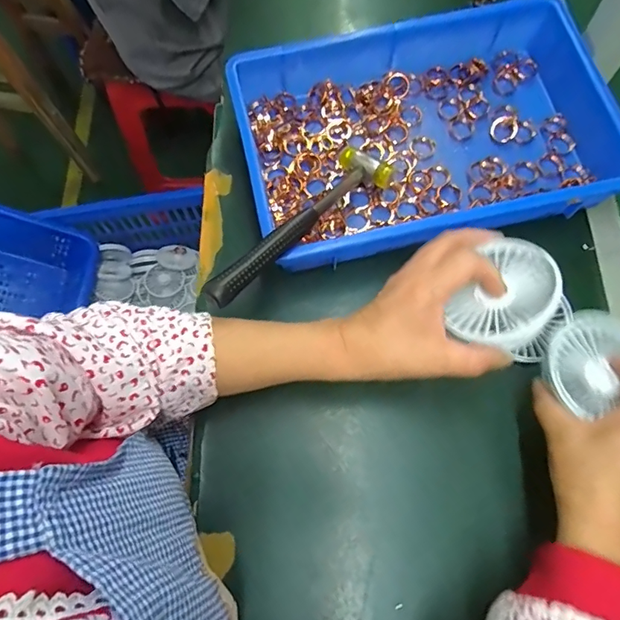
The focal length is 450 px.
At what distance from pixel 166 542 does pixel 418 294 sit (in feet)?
0.765

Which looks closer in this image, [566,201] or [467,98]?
[566,201]

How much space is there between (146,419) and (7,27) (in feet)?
4.684

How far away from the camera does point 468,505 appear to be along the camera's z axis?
40.1 centimetres

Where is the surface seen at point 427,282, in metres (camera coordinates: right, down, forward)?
(0.086, -0.020, 0.331)

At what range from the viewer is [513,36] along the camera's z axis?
51.5 centimetres

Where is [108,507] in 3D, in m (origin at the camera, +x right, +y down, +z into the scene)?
(-0.108, 0.106, 0.238)

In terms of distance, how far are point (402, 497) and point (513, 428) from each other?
0.121 metres

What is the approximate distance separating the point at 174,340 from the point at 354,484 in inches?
8.91

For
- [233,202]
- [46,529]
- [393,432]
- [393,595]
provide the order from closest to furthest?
[46,529], [393,595], [393,432], [233,202]

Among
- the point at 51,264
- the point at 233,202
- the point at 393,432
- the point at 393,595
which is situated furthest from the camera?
the point at 51,264

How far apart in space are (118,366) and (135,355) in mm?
16

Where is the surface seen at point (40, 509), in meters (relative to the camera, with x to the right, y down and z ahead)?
(-0.120, 0.089, 0.199)

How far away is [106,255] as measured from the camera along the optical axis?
39.52 inches

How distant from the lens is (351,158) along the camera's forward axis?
471 mm

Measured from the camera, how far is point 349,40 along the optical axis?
48.9 cm

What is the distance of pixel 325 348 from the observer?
0.344 metres

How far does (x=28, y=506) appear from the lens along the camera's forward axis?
0.194m

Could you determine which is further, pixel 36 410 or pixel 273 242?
pixel 273 242

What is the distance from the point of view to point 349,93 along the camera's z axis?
0.522 meters

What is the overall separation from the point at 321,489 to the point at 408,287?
8.85 inches

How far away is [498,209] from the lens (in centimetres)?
41.2

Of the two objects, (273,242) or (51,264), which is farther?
(51,264)
